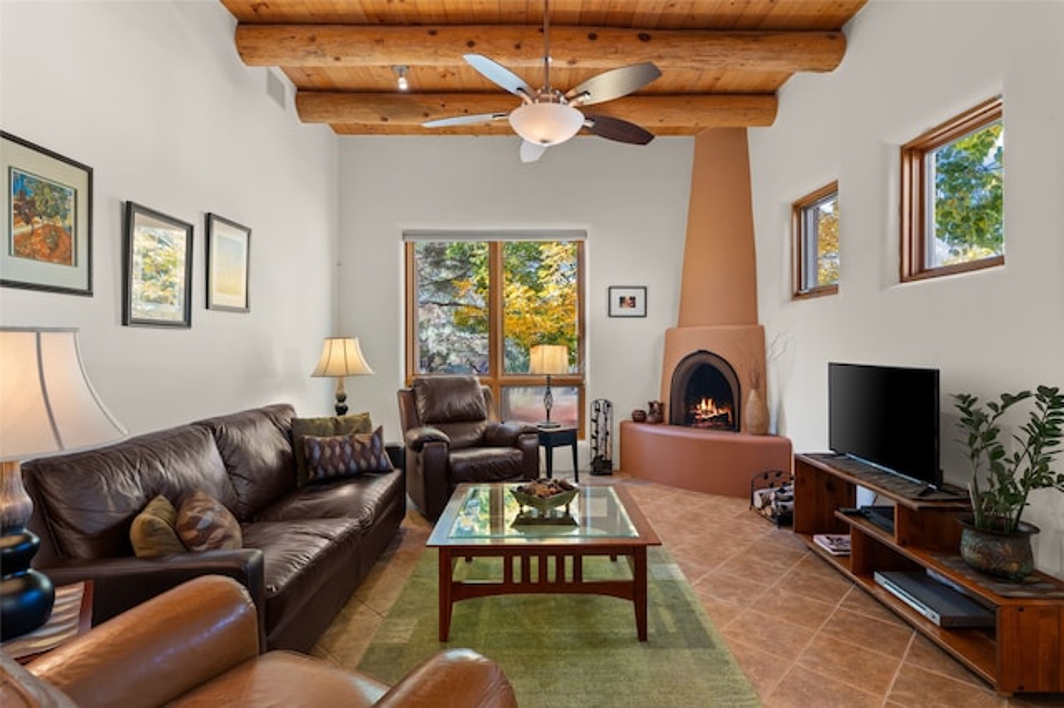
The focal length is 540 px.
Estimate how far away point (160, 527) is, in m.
1.795
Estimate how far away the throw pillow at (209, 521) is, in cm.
191.1
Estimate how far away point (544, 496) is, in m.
2.615
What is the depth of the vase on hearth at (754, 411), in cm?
442.6
